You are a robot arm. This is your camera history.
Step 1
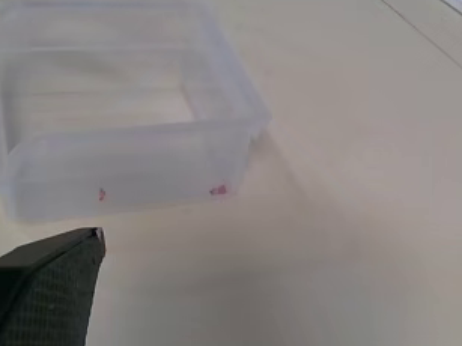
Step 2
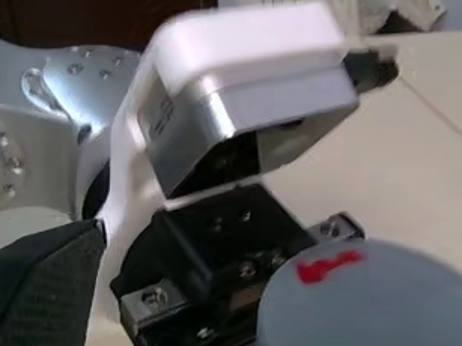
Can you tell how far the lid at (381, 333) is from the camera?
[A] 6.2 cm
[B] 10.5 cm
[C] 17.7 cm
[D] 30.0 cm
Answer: B
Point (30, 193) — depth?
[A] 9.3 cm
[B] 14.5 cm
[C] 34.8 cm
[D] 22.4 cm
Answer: D
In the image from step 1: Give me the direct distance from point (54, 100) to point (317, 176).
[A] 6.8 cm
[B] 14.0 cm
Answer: B
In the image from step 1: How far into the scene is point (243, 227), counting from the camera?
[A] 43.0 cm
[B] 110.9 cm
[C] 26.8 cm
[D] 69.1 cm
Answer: C
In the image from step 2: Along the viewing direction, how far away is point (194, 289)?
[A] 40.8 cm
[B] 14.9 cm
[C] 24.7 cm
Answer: B
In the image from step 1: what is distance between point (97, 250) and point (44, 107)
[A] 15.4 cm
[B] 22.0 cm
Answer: B
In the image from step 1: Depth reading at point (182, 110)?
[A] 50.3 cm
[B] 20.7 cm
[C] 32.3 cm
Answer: C
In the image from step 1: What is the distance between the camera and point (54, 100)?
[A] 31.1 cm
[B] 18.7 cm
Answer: A
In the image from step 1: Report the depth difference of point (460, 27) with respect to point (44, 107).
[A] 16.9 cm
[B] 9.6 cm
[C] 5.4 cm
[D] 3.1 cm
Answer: A
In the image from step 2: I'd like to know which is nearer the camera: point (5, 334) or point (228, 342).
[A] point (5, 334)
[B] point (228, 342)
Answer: A
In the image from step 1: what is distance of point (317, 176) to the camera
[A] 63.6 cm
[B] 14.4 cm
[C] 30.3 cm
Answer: C
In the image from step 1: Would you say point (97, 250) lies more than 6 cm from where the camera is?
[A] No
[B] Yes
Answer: B
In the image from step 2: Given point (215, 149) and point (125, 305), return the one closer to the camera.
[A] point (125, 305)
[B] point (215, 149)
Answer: B
